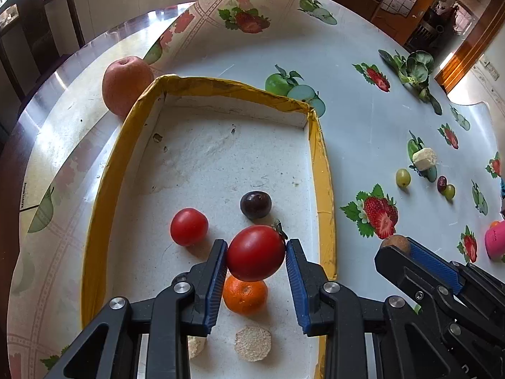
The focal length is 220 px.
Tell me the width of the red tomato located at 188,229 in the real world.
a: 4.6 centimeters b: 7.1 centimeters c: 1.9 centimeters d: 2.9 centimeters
d
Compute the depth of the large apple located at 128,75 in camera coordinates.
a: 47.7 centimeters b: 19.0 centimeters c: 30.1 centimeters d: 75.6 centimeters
b
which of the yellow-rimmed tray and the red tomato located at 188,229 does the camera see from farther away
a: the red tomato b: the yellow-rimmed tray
b
